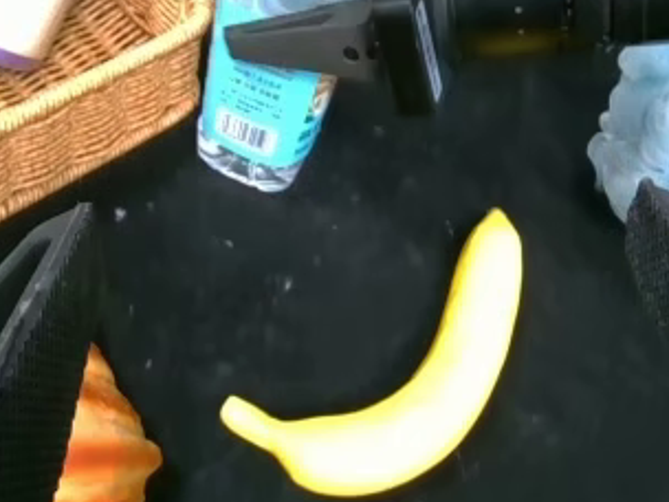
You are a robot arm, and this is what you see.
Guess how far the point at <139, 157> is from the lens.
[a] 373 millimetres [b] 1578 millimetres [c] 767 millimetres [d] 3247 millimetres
[a] 373 millimetres
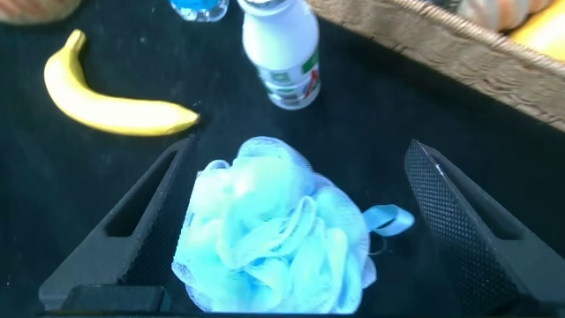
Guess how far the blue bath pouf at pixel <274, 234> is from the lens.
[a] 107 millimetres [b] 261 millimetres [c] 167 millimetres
[c] 167 millimetres
